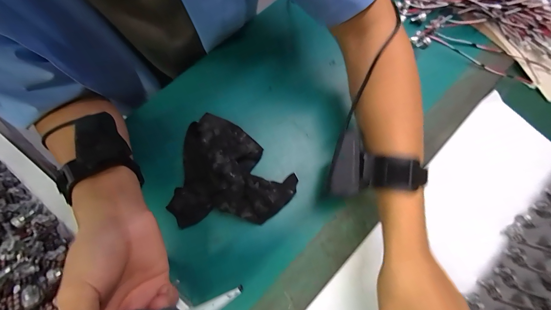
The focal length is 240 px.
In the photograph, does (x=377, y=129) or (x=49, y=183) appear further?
(x=49, y=183)

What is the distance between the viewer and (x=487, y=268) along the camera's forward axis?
0.326 m

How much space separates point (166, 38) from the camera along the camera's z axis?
30.1 centimetres

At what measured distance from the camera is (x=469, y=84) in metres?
0.387

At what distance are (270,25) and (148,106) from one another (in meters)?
0.246

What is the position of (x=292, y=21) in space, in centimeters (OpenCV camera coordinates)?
(2.8, -22.4, 40.3)

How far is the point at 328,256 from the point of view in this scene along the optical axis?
31.1 cm

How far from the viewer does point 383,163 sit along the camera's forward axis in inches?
9.23

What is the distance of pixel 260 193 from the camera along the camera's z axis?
307mm

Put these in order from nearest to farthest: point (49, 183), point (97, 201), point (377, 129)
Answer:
point (97, 201) → point (377, 129) → point (49, 183)

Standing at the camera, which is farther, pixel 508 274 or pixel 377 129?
pixel 508 274

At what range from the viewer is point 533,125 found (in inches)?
14.97

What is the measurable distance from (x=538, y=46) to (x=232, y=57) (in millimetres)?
504

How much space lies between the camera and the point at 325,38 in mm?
385

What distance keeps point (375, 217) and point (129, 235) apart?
28.8cm

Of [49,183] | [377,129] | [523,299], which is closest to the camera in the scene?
[377,129]

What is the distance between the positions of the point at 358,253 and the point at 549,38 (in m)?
0.454

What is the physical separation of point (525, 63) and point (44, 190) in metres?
0.721

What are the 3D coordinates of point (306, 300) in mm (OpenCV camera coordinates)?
(39, 181, 298)

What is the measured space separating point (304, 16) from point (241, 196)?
308 millimetres

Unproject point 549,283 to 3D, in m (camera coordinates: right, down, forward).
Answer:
(0.363, 0.170, 0.318)

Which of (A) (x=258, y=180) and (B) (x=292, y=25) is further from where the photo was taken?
(B) (x=292, y=25)

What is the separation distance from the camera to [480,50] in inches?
15.51
